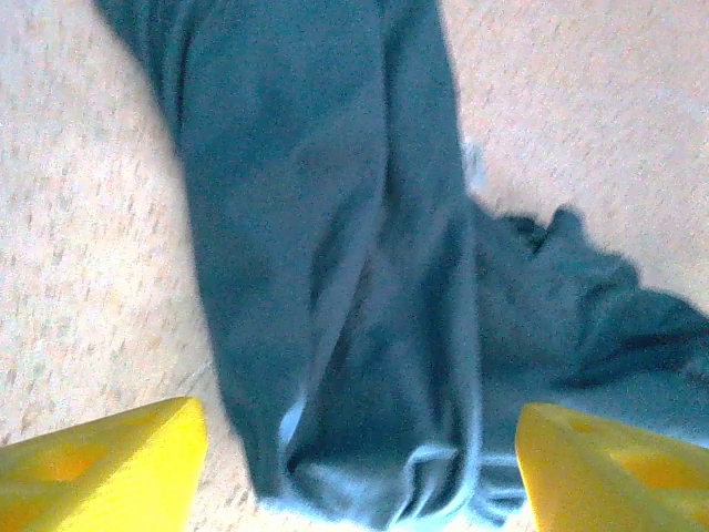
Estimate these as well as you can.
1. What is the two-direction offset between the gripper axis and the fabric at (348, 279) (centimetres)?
left by 0.6 cm, down by 3.0 cm
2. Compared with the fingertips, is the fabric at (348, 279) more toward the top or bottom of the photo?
top
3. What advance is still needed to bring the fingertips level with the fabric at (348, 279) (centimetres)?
11.9 cm
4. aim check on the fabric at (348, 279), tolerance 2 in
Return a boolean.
true
